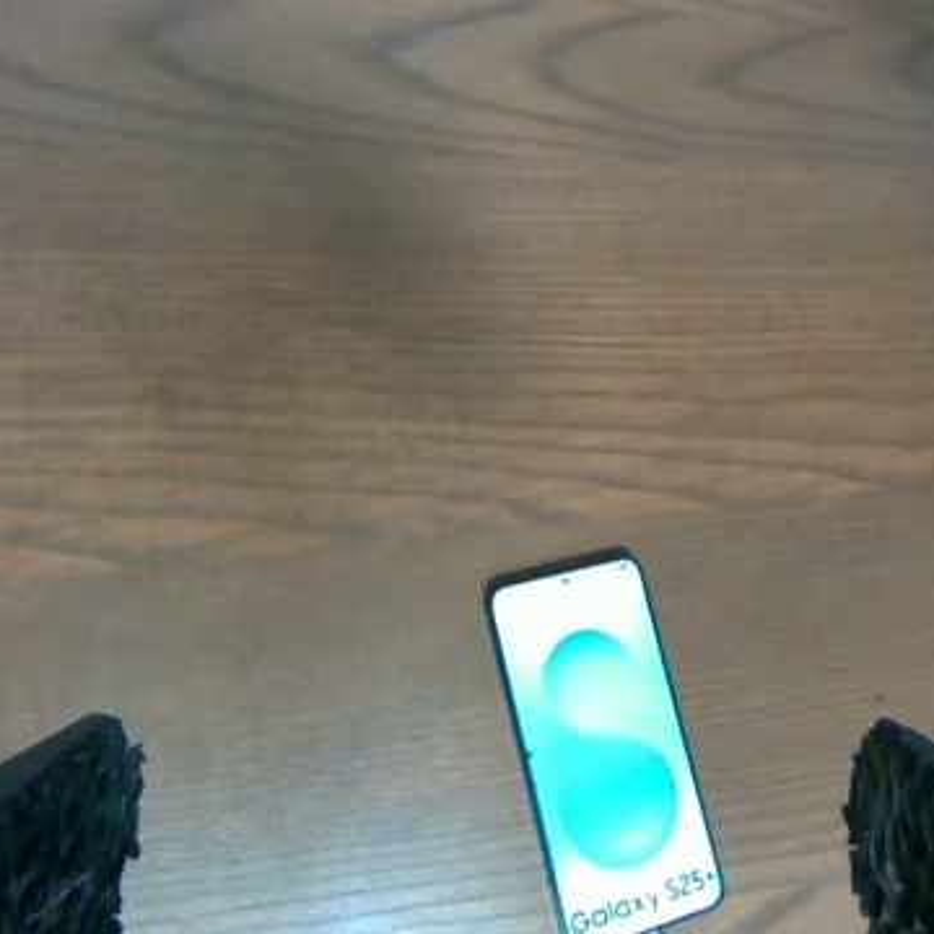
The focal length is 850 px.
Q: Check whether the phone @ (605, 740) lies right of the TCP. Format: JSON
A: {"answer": true}
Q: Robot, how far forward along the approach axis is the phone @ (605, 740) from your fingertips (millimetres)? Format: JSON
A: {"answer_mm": 209}
